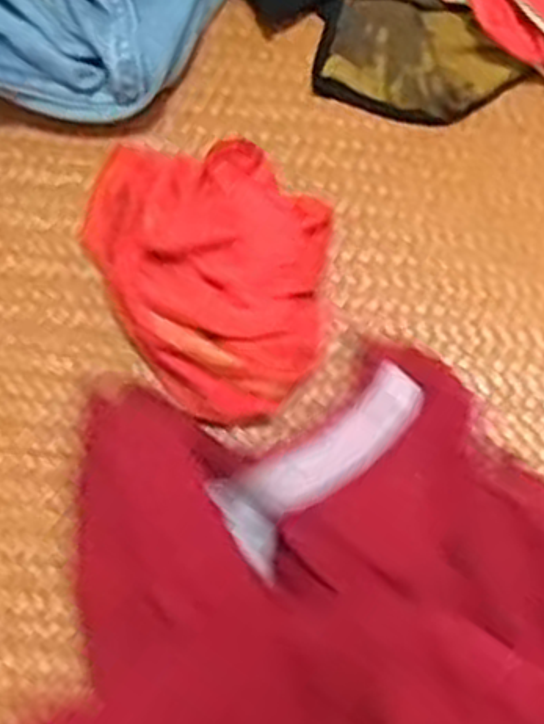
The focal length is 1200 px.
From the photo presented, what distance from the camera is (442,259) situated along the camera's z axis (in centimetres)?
61.8

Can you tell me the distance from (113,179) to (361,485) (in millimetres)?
200

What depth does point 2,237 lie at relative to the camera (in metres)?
0.634

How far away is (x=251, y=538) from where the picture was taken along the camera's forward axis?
0.565 meters

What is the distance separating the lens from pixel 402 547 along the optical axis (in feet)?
1.697

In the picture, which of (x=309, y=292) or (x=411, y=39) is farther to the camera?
(x=411, y=39)

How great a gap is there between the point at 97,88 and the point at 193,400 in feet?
0.558

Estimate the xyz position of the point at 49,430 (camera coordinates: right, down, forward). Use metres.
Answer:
(-0.110, 0.033, 0.606)

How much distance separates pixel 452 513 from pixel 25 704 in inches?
8.55

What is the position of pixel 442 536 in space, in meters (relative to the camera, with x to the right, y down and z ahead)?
(0.073, 0.074, 0.519)

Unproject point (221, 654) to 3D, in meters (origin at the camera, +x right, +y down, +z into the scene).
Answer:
(-0.020, 0.117, 0.498)

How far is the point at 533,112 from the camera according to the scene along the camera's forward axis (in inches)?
25.16

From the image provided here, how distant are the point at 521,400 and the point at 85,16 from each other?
0.297m

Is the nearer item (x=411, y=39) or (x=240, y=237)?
(x=240, y=237)

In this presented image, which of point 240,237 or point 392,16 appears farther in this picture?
point 392,16

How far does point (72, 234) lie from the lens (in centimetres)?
63.2

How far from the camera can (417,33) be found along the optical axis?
2.108 ft

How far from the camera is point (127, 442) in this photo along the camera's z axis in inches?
21.57

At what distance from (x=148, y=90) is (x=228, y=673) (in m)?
0.286

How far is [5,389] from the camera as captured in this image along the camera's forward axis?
24.12 inches

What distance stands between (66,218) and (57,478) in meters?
0.137
